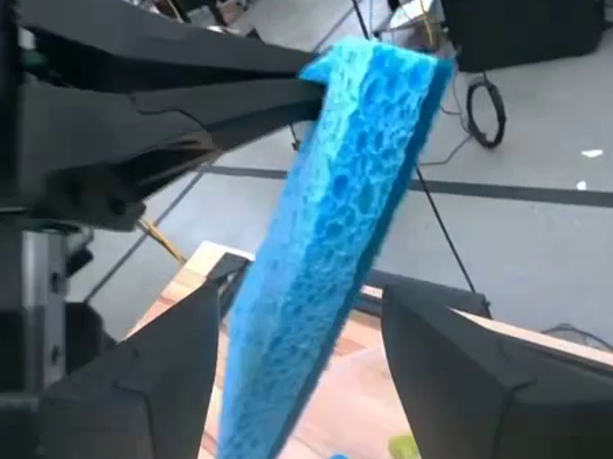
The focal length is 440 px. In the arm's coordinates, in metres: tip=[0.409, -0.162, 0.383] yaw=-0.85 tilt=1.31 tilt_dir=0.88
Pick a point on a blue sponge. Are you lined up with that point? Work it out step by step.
Blue sponge: pixel (349, 177)
Spot straight below the gripper: (304, 302)
Offset right in the image ≈ 0.025 m
Offset up in the image ≈ -0.003 m
Image right, in the arm's axes = (cos(yaw), sin(yaw)) = (cos(-0.85), sin(-0.85)) = (0.660, -0.751)
Image up, in the arm's axes = (-sin(yaw), cos(yaw)) = (0.751, 0.660)
Move = offset right · image right + offset up · image up = 0.025 · (0.660, -0.751) + (-0.003) · (0.751, 0.660) = (0.014, -0.021) m
New position = tip + move = (0.409, -0.162) + (0.014, -0.021) = (0.423, -0.183) m
Length of the move = √(0.014² + (-0.021)²) = 0.025 m
Lined up (within 0.02 m)? 0.025 ≥ 0.02, so no
